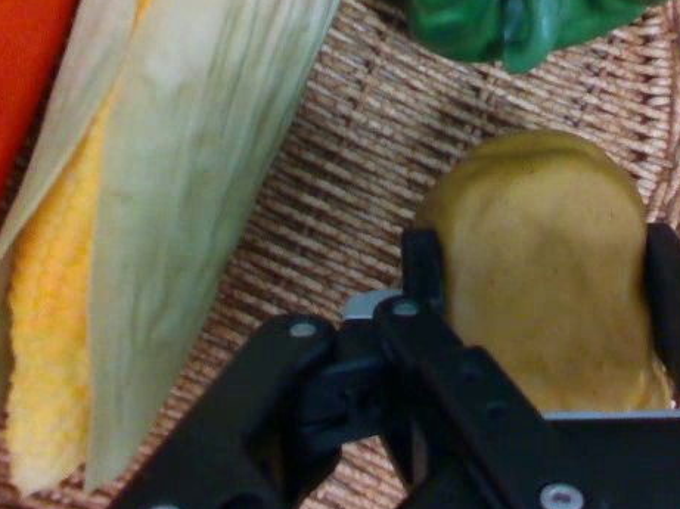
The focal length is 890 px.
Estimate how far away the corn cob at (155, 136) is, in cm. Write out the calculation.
Real span ≈ 4.8 cm
Opposite edges: (51, 94), (263, 179)
Apparent span = √((263 − 51)² + (179 − 94)²) = 228 px
Distance = focal length × real span ÷ apparent span = 890 × 4.8 ÷ 228 = 18.7 cm
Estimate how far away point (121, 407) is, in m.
0.190
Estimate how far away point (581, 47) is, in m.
0.252
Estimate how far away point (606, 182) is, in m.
0.192
